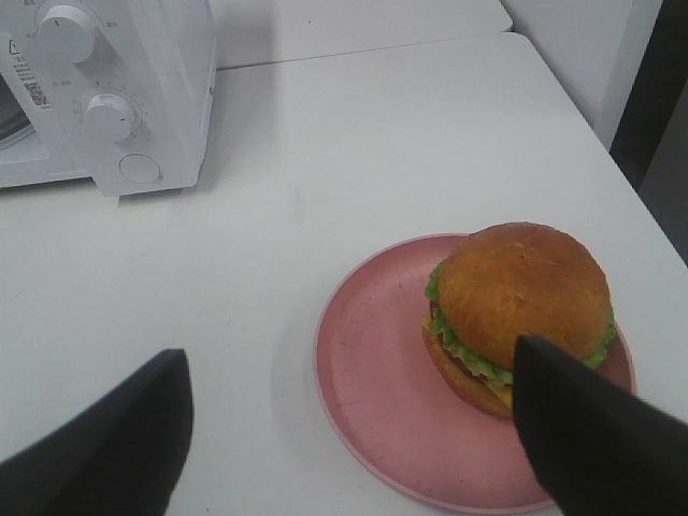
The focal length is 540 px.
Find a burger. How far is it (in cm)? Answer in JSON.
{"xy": [519, 313], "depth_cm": 31.1}
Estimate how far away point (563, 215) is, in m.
0.485
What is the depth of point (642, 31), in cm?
49.9
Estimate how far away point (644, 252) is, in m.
0.451
